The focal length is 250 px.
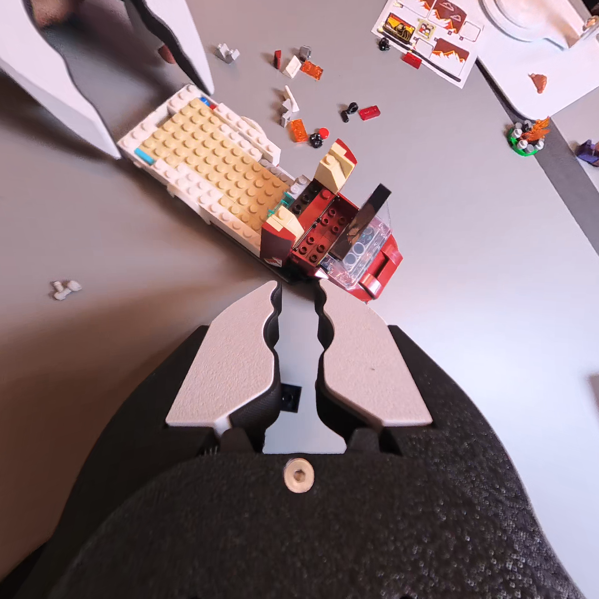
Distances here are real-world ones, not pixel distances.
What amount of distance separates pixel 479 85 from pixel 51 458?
432 millimetres

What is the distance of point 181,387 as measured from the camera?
0.234ft

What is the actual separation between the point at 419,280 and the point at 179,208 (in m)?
0.180

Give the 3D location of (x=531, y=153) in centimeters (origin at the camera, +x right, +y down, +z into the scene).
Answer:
(21.5, -13.6, 23.3)

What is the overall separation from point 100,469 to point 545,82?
418mm

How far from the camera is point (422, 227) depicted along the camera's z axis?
0.661 ft

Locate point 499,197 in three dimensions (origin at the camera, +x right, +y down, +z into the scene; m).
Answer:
(0.176, -0.090, 0.221)

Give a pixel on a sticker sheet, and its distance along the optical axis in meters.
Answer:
[427,39], 0.235 meters

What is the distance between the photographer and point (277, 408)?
0.078 m

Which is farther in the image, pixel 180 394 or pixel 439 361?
pixel 439 361

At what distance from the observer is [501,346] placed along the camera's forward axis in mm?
197

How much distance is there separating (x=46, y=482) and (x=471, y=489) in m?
0.195

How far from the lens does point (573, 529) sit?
182 mm

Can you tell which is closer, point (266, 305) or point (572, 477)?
point (266, 305)

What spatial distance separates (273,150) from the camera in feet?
0.534

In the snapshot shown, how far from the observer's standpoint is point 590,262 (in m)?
0.228

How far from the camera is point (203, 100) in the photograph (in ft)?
0.542

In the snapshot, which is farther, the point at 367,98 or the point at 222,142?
the point at 367,98
